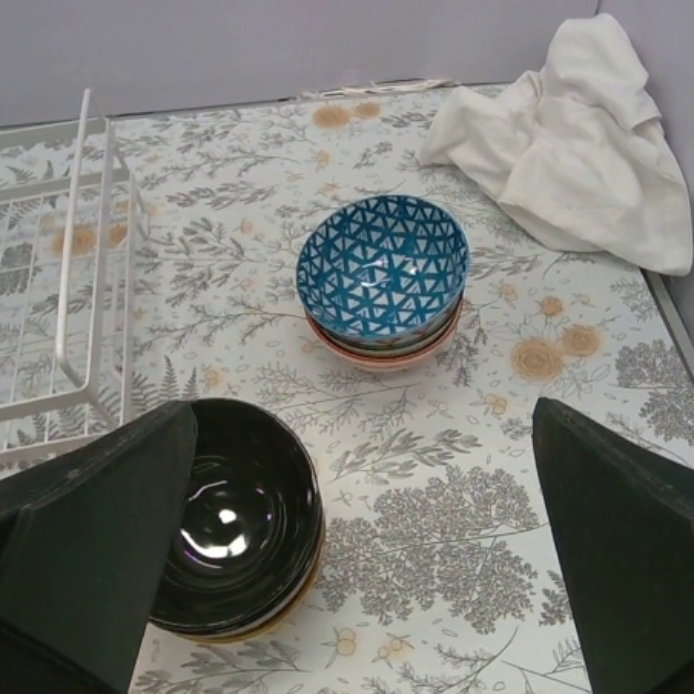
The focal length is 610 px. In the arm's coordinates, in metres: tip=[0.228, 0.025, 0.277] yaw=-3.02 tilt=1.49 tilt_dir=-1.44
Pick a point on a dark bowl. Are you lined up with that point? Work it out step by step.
Dark bowl: at (241, 556)
Spot straight below the gripper: (382, 619)
Error right in the image ≈ -0.075 m
Error up in the image ≈ 0.020 m
Image right, in the arm's axes = (cos(yaw), sin(yaw)) = (cos(-3.02), sin(-3.02)) = (-0.993, -0.121)
Image up, in the arm's axes = (-sin(yaw), cos(yaw)) = (0.121, -0.993)
Move = error right × image right + error up × image up = -0.075 × (-0.993, -0.121) + 0.020 × (0.121, -0.993) = (0.077, -0.011) m
Target = tip + move = (0.228, 0.025) + (0.077, -0.011) = (0.305, 0.014) m
Distance to move = √(0.077² + (-0.011)²) = 0.078 m
Lined up (within 0.02 m)? 0.078 ≥ 0.02, so no
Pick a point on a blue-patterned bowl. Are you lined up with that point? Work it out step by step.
Blue-patterned bowl: at (383, 269)
Spot straight below the gripper: (382, 619)
Error right in the image ≈ 0.003 m
Error up in the image ≈ 0.233 m
Image right, in the arm's axes = (cos(yaw), sin(yaw)) = (cos(-3.02), sin(-3.02)) = (-0.993, -0.121)
Image up, in the arm's axes = (-sin(yaw), cos(yaw)) = (0.121, -0.993)
Move = error right × image right + error up × image up = 0.003 × (-0.993, -0.121) + 0.233 × (0.121, -0.993) = (0.025, -0.232) m
Target = tip + move = (0.228, 0.025) + (0.025, -0.232) = (0.253, -0.207) m
Distance to move = √(0.025² + (-0.232)²) = 0.233 m
Lined up (within 0.02 m)? 0.233 ≥ 0.02, so no
